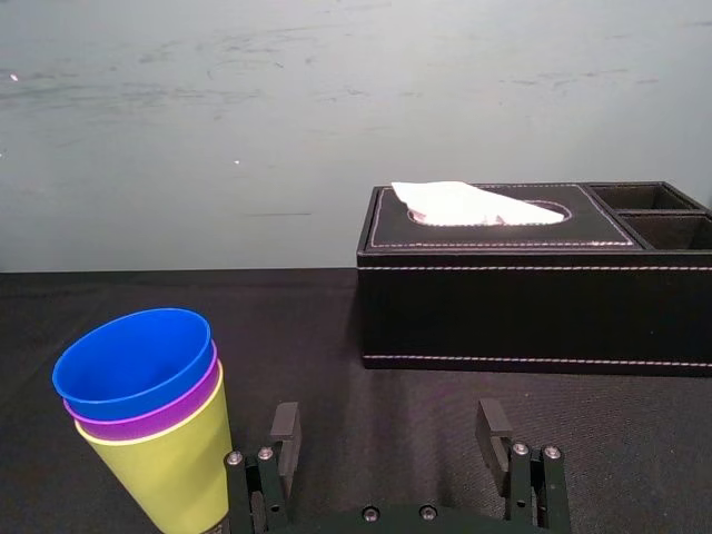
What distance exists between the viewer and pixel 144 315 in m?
0.215

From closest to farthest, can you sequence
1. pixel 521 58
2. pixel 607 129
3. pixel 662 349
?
1. pixel 662 349
2. pixel 521 58
3. pixel 607 129

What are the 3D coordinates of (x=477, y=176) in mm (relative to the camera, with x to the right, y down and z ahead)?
(175, -146, 653)

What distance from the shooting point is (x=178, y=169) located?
2.267 feet

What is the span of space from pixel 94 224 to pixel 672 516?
849 millimetres

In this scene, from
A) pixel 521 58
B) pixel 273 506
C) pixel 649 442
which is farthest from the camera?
pixel 521 58

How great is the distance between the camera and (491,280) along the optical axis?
0.888ft

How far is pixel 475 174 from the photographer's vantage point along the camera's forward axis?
0.652 meters

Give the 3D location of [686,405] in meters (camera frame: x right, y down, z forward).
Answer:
(0.207, 0.083, 0.275)

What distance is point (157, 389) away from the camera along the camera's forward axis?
16.6 centimetres

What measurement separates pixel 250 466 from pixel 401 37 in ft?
1.873

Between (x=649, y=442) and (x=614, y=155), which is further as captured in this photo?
(x=614, y=155)

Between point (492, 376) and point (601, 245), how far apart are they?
11.3cm

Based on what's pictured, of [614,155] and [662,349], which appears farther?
[614,155]

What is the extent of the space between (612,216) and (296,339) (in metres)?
0.249

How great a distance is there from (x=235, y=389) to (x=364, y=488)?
4.79 inches

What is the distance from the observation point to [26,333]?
1.269ft

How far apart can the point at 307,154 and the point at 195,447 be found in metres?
0.534

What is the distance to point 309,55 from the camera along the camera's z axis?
23.24 inches

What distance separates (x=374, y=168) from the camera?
660 millimetres

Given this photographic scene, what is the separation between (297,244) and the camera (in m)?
0.738

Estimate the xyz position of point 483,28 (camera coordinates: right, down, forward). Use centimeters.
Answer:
(15.7, -31.4, 55.5)

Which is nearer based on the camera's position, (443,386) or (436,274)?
(436,274)
